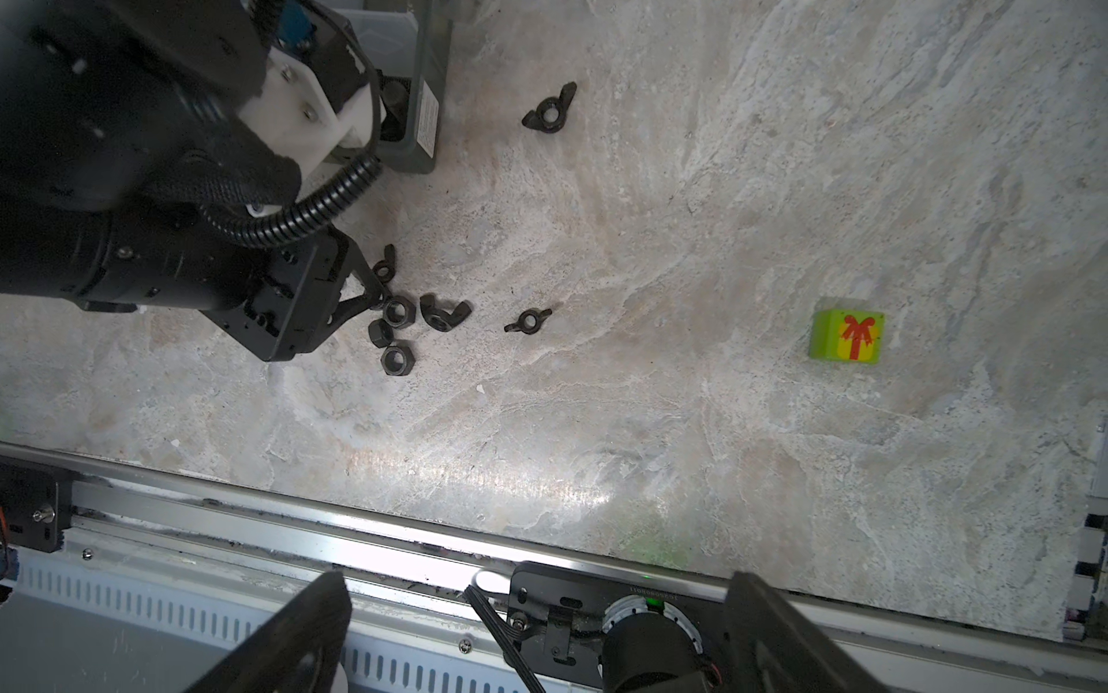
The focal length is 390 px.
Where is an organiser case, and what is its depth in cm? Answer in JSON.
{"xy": [435, 41], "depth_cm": 25.4}
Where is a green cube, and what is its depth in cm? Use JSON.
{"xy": [846, 329], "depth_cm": 23.4}
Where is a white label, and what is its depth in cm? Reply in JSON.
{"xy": [429, 117], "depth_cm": 26.3}
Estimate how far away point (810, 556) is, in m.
0.26
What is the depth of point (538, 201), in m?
0.28
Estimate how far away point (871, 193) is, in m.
0.24
